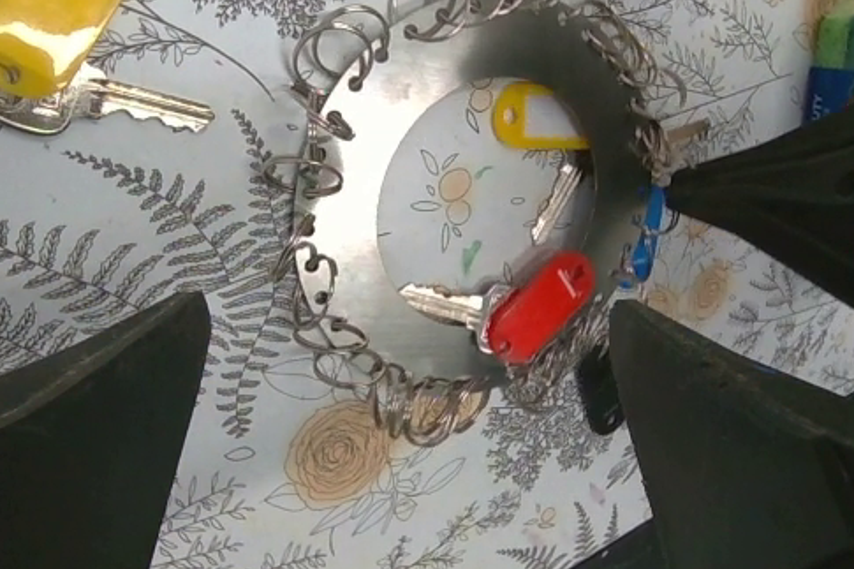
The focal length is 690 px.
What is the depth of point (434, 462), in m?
0.258
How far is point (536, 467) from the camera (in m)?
0.288
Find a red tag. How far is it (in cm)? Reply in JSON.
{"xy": [529, 317], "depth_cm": 24.8}
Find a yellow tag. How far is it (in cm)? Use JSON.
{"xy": [48, 13], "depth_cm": 15.6}
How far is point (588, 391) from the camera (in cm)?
28.8
